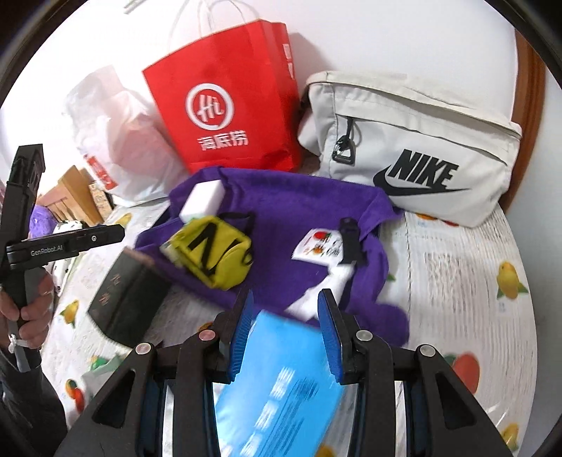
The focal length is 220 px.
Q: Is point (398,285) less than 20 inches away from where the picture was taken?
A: yep
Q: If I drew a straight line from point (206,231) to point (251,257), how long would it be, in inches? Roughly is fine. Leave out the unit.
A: 3
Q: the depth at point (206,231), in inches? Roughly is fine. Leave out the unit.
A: 11
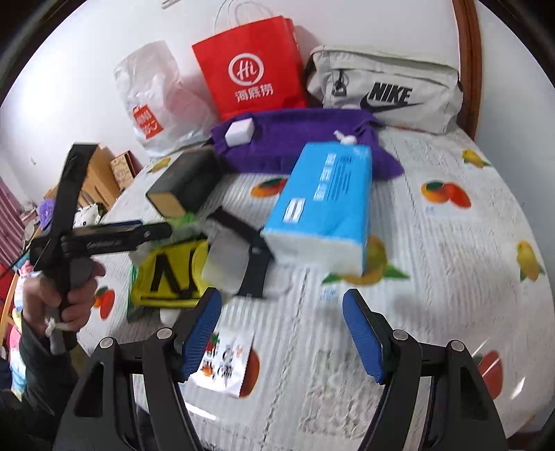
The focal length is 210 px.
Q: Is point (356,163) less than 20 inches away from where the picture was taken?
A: yep
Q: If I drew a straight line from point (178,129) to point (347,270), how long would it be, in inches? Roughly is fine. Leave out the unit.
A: 20
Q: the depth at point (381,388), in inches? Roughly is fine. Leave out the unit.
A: 5
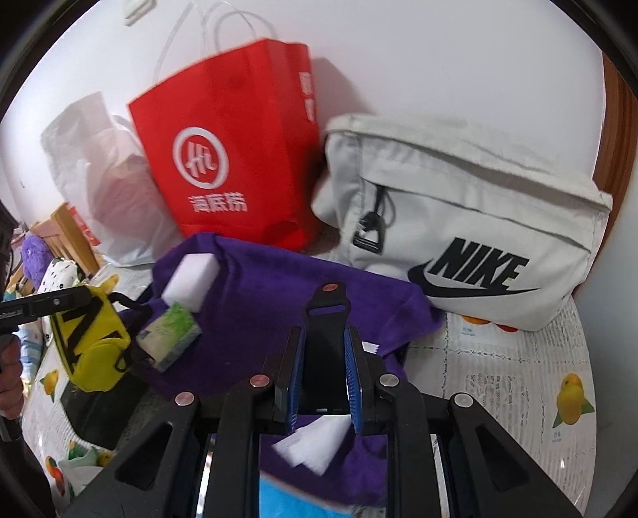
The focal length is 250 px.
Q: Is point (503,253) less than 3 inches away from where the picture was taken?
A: nope
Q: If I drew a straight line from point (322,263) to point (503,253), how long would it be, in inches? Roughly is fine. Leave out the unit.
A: 7
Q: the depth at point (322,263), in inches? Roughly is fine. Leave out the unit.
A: 11
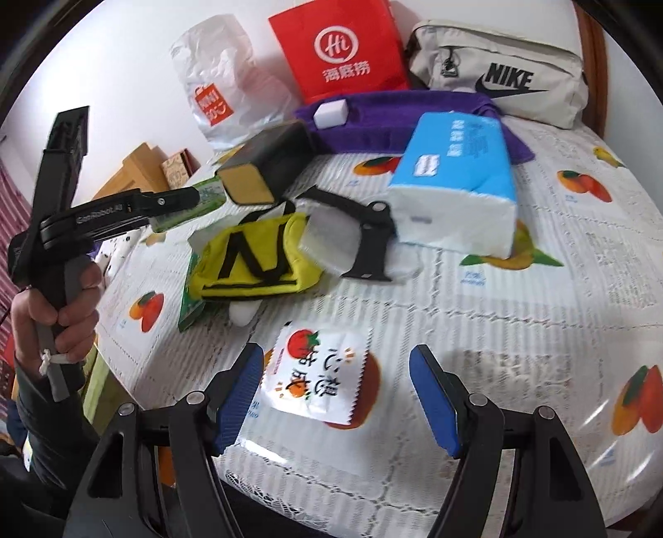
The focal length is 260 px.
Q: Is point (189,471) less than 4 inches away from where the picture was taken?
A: yep
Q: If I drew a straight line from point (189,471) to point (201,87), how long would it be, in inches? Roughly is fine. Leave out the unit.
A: 24
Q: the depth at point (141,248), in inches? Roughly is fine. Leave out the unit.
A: 14
